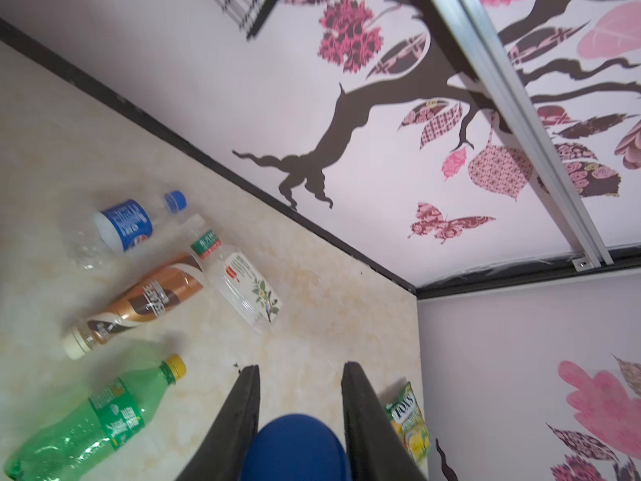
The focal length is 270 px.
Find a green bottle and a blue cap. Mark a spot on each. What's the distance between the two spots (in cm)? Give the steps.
Green bottle: pixel (70, 446), depth ≈ 25.7 cm
Blue cap: pixel (174, 197), depth ≈ 41.0 cm
Offset in the image plane ≈ 24.2 cm
Depth offset = 41.0 - 25.7 = 15.3 cm
Total distance = √(offset in the image plane² + depth offset²) = √(24.2² + 15.3²) = 28.6 cm
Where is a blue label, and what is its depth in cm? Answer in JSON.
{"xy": [126, 216], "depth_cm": 34.1}
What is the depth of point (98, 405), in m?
0.28
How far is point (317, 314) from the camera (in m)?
0.57
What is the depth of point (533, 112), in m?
0.34
